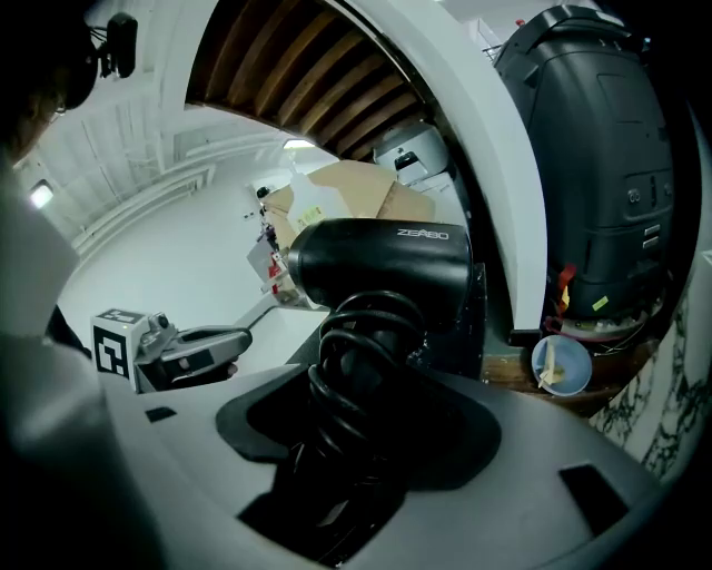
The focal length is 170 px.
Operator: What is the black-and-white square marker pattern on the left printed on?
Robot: A white cube
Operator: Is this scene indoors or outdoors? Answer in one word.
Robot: Indoors
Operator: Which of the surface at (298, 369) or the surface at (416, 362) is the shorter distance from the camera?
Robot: the surface at (298, 369)
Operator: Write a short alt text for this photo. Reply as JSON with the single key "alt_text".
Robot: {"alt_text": "Fisheye view from a gripper holding a black hair dryer with a coiled cord in a cluttered indoor space"}
